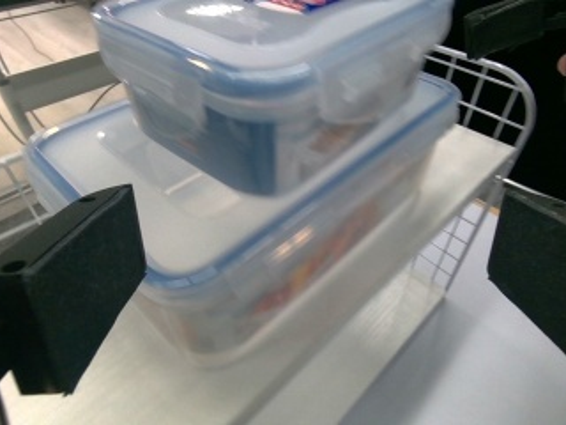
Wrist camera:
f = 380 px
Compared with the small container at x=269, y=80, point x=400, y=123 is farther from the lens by 71 millimeters.
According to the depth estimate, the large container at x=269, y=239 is 134 millimeters from the camera.
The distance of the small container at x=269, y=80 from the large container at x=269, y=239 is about 53 millimeters.
